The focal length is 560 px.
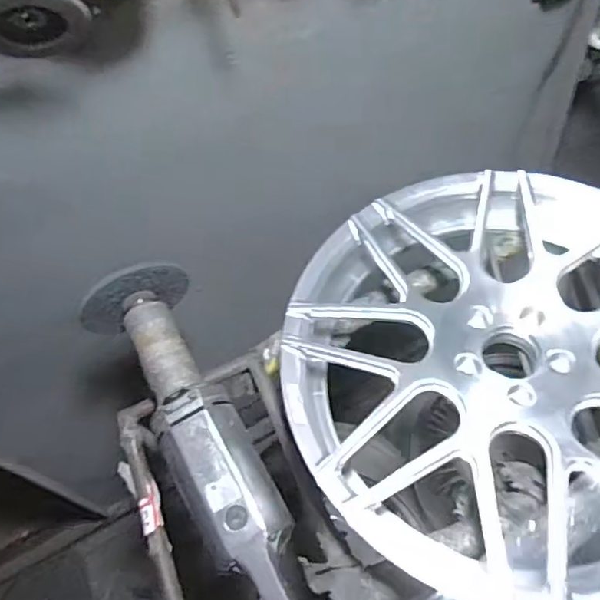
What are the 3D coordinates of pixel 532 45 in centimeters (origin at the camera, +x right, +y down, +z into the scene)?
(35.7, -39.0, 81.5)

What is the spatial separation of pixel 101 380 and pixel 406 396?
670 mm

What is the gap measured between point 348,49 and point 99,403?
0.772m

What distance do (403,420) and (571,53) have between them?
0.672m

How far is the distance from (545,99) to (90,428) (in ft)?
3.308

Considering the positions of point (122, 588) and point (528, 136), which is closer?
point (528, 136)

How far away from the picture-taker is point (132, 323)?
0.703 m

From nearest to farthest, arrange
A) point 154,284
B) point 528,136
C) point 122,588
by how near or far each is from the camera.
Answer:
point 154,284 < point 528,136 < point 122,588

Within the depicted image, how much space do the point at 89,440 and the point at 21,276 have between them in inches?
15.26

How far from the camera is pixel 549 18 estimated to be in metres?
0.784

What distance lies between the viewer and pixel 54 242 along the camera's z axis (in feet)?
2.765

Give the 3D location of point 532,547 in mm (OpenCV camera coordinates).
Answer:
(238, 252, 569)

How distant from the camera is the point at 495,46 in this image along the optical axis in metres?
0.803

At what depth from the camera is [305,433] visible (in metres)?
0.588

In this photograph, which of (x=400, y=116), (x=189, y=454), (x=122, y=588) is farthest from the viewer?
(x=122, y=588)

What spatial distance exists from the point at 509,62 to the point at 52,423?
97.1cm

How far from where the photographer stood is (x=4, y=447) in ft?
3.159

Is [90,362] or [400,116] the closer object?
[400,116]

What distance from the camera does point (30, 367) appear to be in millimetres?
944

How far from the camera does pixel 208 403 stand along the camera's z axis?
2.044 feet

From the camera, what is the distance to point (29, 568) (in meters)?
1.260

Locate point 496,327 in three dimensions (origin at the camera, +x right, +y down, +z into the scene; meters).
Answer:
(0.226, 0.031, 0.627)
